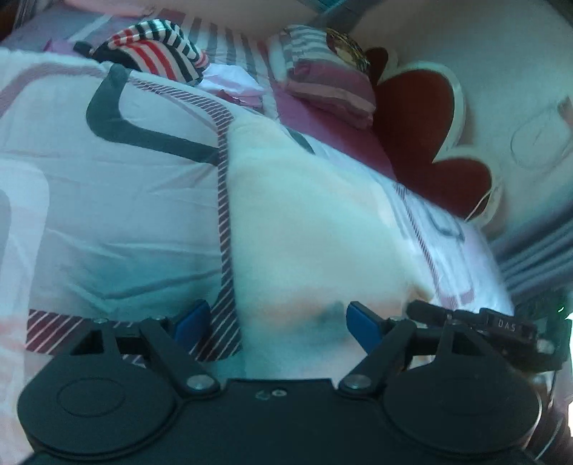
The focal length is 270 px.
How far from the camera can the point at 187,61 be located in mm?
512

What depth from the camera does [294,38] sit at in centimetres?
109.1

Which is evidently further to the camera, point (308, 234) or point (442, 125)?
point (442, 125)

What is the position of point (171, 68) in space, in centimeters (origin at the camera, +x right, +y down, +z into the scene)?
(-25.8, -42.4, 49.5)

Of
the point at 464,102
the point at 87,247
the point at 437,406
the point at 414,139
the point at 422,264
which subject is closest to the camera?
the point at 437,406

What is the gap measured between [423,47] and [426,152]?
2.566ft

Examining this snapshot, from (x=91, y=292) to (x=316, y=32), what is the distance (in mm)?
1551

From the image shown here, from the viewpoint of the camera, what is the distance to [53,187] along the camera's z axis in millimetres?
119

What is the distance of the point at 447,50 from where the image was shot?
997 mm

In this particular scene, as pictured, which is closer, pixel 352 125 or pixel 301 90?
pixel 301 90

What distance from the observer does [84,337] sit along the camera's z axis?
7.3cm

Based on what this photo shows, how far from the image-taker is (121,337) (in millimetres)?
83

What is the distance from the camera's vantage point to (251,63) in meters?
1.017

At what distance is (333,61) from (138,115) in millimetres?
1163

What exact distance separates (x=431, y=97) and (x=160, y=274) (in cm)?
148.0

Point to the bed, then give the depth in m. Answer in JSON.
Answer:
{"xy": [107, 215], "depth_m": 0.138}

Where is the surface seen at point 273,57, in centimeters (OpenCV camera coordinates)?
(-3.1, -96.6, 112.0)

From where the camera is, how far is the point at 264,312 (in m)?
0.145
